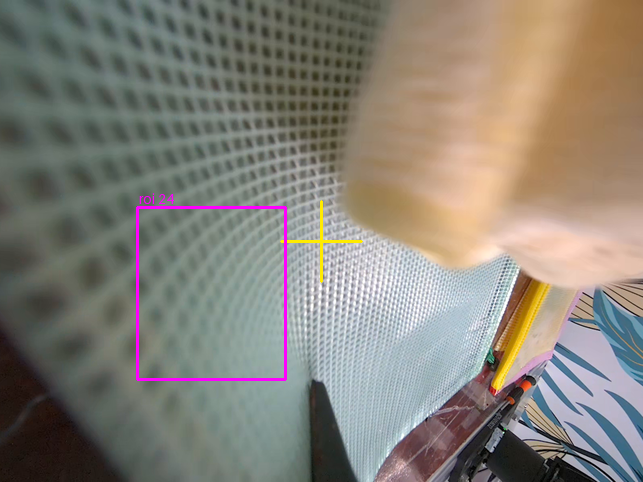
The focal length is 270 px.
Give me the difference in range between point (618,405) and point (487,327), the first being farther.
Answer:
0.335 m.
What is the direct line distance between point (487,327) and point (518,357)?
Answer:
0.128 m.
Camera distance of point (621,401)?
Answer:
0.557 m.
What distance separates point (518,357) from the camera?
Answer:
0.309 m.
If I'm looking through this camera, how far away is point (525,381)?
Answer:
0.492 m.
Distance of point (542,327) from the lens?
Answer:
0.349 m.
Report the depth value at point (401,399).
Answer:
0.164 m.
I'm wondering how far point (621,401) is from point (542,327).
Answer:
0.421 m.
